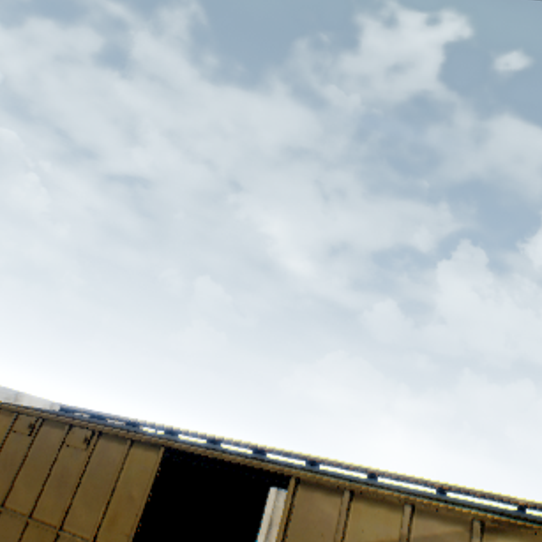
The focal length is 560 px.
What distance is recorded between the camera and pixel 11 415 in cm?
1274

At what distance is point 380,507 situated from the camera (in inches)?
302

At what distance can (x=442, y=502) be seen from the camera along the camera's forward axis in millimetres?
7217

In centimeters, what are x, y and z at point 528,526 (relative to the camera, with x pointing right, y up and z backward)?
(291, -276, -657)

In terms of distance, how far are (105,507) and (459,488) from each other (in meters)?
5.65

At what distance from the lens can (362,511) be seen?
7776 millimetres

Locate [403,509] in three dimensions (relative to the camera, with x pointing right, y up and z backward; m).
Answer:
(1.71, -2.88, -7.50)

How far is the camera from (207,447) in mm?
9548

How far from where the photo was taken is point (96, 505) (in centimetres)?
1034

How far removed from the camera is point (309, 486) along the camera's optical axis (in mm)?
8339

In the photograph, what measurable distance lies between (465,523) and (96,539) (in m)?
5.96

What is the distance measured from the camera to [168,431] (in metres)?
12.2

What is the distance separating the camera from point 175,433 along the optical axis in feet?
40.6

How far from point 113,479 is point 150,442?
856 mm

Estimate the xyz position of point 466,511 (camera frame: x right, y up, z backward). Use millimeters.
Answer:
(2358, -2739, -6995)
